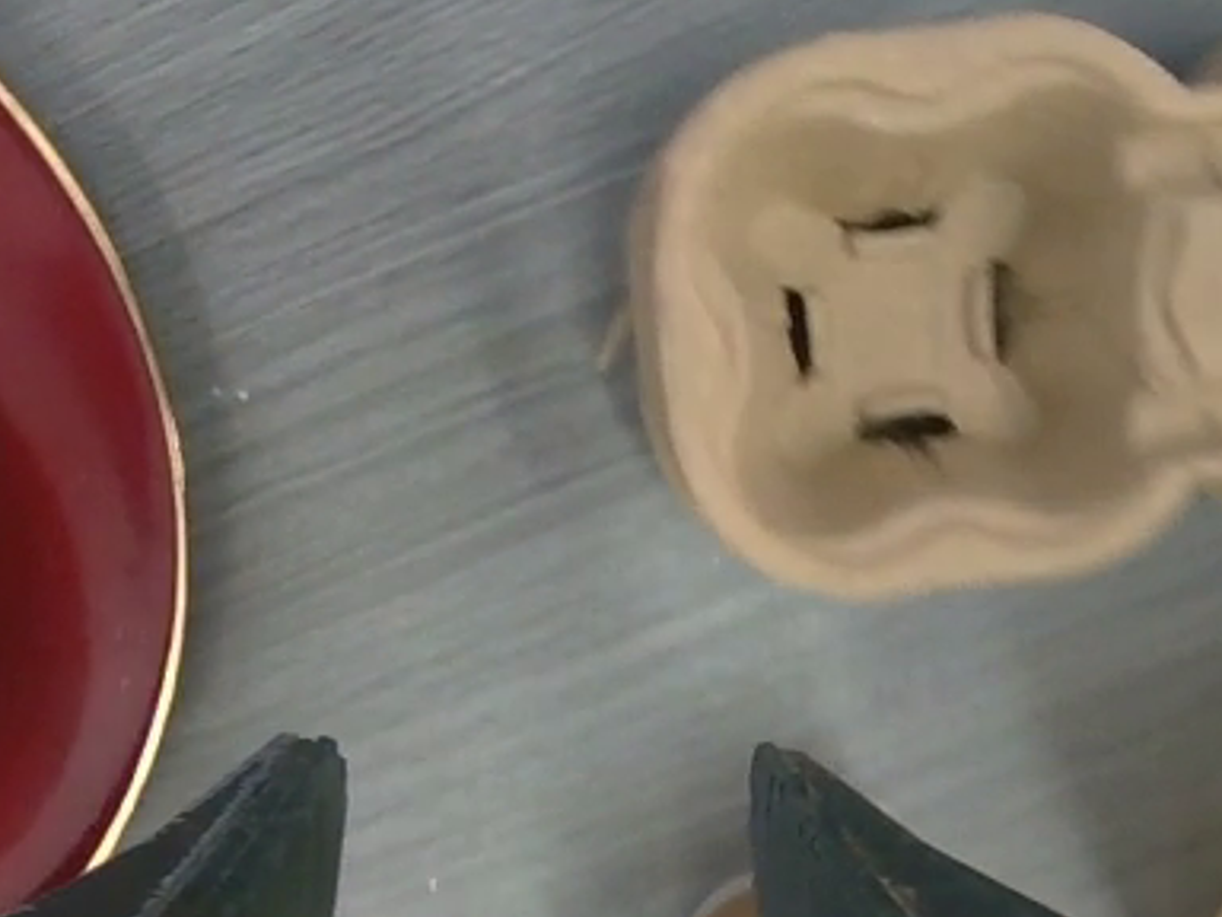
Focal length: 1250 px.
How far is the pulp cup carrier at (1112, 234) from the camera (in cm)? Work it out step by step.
True span ≈ 9.6 cm
Opposite edges: (1091, 27), (1144, 543)
Apparent span = √((1144 − 1091)² + (543 − 27)²) = 519 px
Distance = focal length × true span / apparent span = 1250 × 9.6 / 519 = 23.1 cm
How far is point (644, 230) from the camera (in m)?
0.245
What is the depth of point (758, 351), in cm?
26.0
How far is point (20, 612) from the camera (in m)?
0.316
